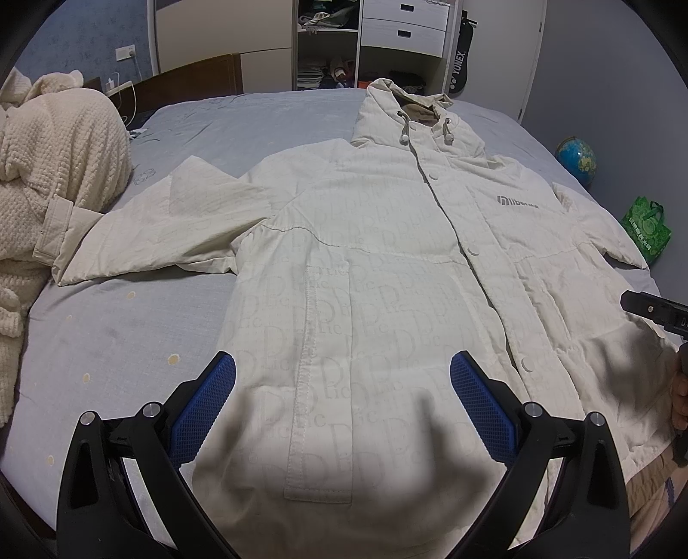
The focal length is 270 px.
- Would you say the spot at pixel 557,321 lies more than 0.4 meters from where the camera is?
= nope
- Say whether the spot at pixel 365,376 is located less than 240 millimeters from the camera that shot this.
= yep
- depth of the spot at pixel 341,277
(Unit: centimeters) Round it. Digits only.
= 23
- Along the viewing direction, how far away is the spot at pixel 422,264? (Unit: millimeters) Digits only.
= 260
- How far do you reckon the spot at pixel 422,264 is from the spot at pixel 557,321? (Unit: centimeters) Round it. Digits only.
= 16
